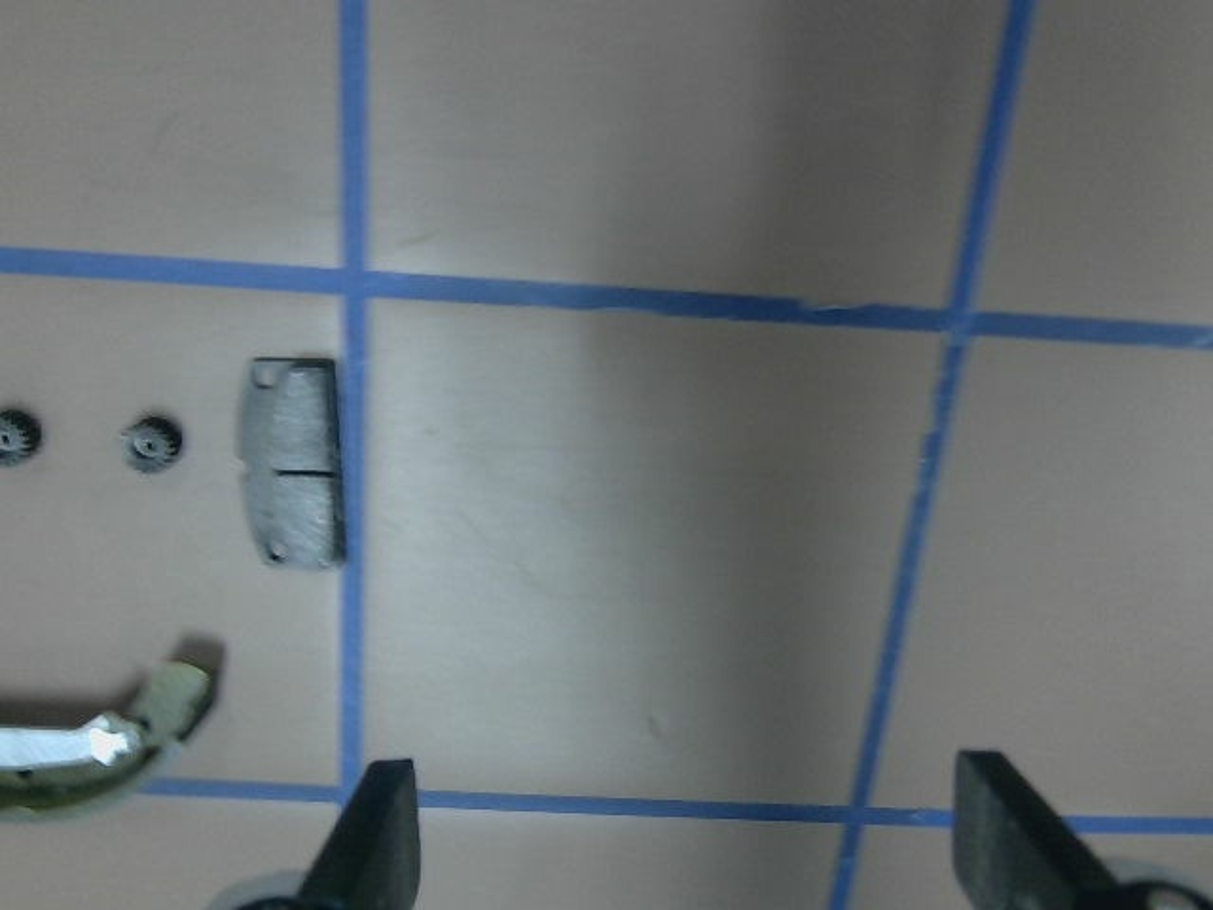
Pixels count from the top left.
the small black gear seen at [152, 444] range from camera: 15.3 inches
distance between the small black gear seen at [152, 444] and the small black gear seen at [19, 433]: 2.2 inches
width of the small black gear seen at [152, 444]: 1.0 inches
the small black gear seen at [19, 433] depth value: 15.0 inches
